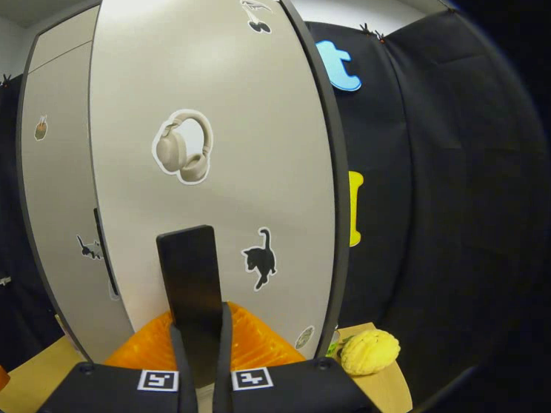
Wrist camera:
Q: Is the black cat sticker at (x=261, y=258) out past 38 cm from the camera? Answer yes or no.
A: no
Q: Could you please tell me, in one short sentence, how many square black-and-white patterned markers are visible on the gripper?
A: There are two patterned markers on the gripper.
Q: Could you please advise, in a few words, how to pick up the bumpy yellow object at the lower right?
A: Grasp it gently around the middle.
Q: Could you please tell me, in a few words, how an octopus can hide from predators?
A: By changing its colour
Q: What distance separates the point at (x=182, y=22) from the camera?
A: approx. 12.1 cm
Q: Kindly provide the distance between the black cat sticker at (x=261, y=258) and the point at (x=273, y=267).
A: approx. 1.9 cm
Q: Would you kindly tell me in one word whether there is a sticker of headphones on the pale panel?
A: Yes
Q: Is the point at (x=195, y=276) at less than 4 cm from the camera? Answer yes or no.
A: no
